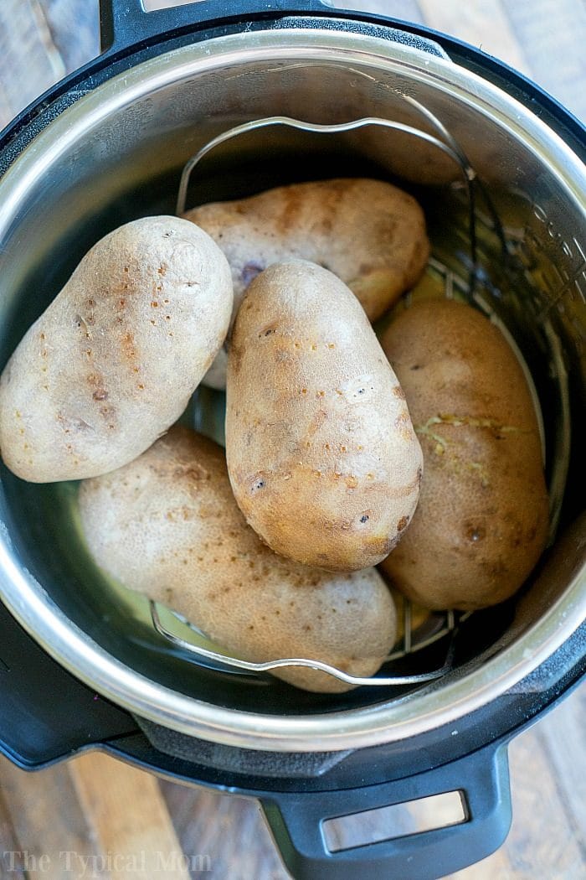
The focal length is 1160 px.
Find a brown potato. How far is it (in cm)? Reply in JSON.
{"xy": [229, 566], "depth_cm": 40.0}
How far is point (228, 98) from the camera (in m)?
0.396
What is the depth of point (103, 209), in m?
0.413
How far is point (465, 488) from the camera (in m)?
0.400
